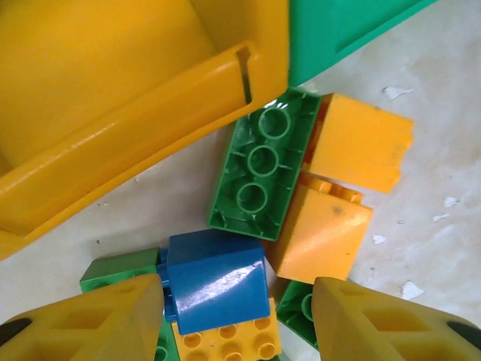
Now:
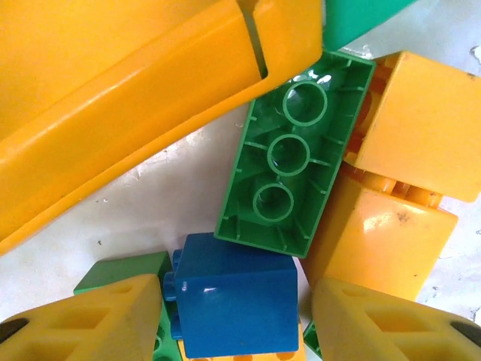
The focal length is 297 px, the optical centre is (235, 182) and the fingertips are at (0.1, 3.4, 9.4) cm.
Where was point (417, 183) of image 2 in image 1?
[346, 185]
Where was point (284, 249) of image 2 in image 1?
[261, 234]
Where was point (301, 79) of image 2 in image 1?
[270, 106]
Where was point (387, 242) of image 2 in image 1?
[326, 230]
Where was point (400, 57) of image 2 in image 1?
[332, 97]
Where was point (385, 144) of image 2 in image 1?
[327, 156]
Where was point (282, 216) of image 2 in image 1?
[259, 208]
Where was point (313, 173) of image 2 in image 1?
[279, 176]
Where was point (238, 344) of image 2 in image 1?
[223, 316]
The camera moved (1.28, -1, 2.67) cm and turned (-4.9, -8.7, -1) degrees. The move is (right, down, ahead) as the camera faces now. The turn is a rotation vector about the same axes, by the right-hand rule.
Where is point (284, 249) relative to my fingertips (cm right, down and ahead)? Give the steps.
Same point in image 1: (261, 234)
Lens distortion: small
With the camera's turn undone = (261, 234) rotated by (4.9, 8.7, 1) degrees = (306, 210)
Parallax in y = 210 - 249 = -39 px
Pixels from centre = 210 - 182 = 28 px
Depth = (focal length × move down - pixels from centre × move ahead) / parallax = (297 × (-1) - 28 × 2.67) / (-39) = (-297 - 74.76) / (-39) = -371.76 / (-39) = 9.5 cm
Right of the camera = (x - centre x) × depth / focal length = (284 - 235) × 9.5 / 297 = 1.6 cm
Down from the camera = (y - centre y) × depth / focal length = (249 - 182) × 9.5 / 297 = 2.1 cm
From the fingertips = (right, down, depth) - fingertips = (1.6, 2.1, 9.5) - (0.1, 3.4, 9.4) = (1.5, -1.3, 0.1) cm
Would the fingertips close on that exact spot? maybe
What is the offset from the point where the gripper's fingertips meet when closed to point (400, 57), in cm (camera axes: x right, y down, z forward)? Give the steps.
Same point in image 1: (332, 97)
Lens distortion: small
With the camera's turn undone = (332, 97) rotated by (4.9, 8.7, 1) degrees = (391, 64)
Parallax in x = 391 - 400 = -9 px, too small to triangulate
Depth ≈ 7.4 cm
Right of the camera = (x - centre x) × depth / focal length = (400 - 235) × 7.4 / 297 = 4.1 cm
Down from the camera = (y - centre y) × depth / focal length = (57 - 182) × 7.4 / 297 = -3.1 cm
From the fingertips = (right, down, depth) - fingertips = (4.1, -3.1, 7.4) - (0.1, 3.4, 9.4) = (4.0, -6.5, -2.0) cm
Would the fingertips close on that exact spot? no
